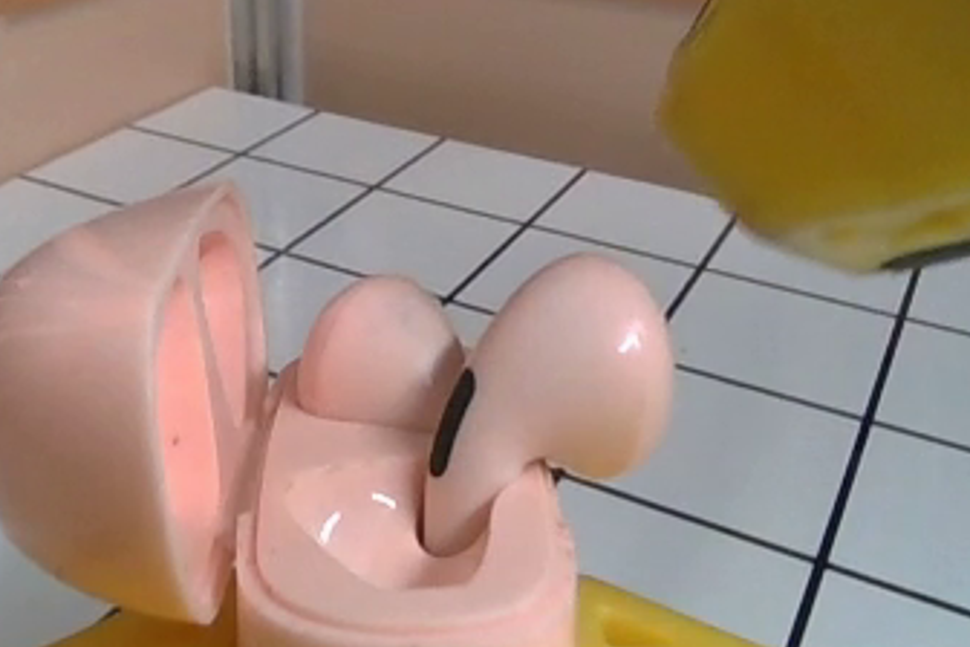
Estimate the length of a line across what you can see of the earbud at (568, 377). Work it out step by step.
Physical size ≈ 1.7 cm
Edge pixels: (434, 441), (666, 331)
Apparent size = √((666 − 434)² + (441 − 331)²) = 257 px
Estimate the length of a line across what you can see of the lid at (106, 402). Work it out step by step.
Physical size ≈ 2.6 cm
Edge pixels: (70, 581), (148, 204)
Apparent size = √((148 − 70)² + (581 − 204)²) = 385 px
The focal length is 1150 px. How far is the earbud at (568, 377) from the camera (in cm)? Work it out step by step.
Distance from the camera = focal length × physical size / apparent size = 1150 × 1.7 / 257 = 7.6 cm
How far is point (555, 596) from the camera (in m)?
0.063
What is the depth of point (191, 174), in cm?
71.5
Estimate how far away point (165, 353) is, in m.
0.072
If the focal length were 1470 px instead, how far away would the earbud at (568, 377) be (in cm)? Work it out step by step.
Distance from the camera = focal length × physical size / apparent size = 1470 × 1.7 / 257 = 9.7 cm
